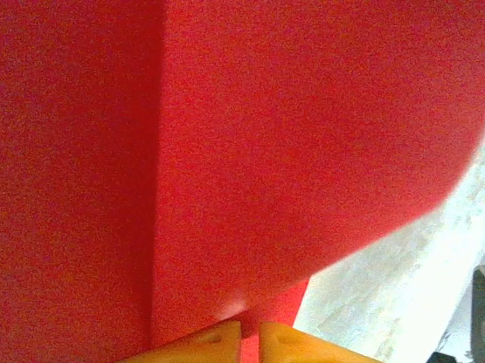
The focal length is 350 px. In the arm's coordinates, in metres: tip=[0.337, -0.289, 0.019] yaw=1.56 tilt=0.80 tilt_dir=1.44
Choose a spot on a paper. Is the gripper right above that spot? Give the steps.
Paper: at (305, 131)
Where the gripper would land: (240, 330)
Error right in the picture ~ 0.019 m
Error up in the picture ~ 0.053 m
Picture right, in the arm's axes = (cos(yaw), sin(yaw)) = (cos(1.56), sin(1.56)) = (0.011, 1.000)
Picture up, in the arm's axes = (-sin(yaw), cos(yaw)) = (-1.000, 0.011)
Move = error right * picture right + error up * picture up = 0.019 * (0.011, 1.000) + 0.053 * (-1.000, 0.011) = (-0.053, 0.020) m
Goal = tip + move = (0.337, -0.289) + (-0.053, 0.020) = (0.284, -0.269) m
Distance to move = sqrt((-0.053)**2 + 0.020**2) = 0.057 m
Lined up (within 0.02 m)? 0.057 >= 0.02, so no
